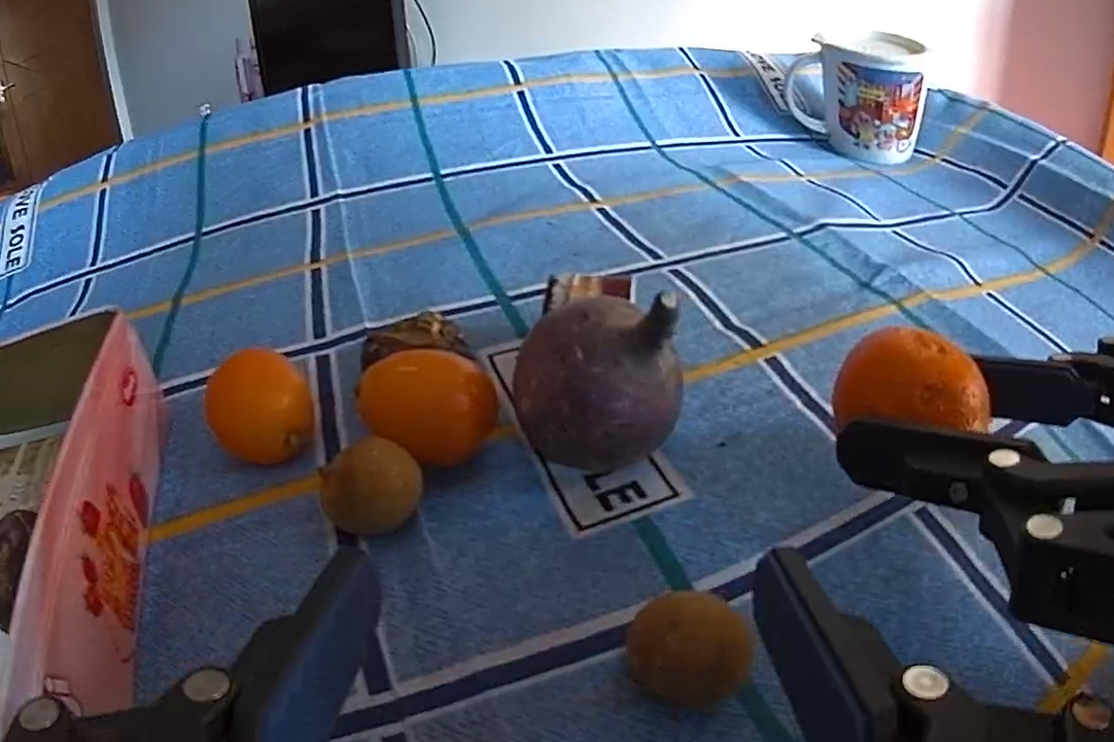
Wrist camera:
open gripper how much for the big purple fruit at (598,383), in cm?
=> 4.6 cm
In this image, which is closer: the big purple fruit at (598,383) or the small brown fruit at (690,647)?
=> The small brown fruit
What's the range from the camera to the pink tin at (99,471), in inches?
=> 5.6 in
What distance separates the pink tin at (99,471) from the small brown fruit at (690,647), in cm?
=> 16.2 cm
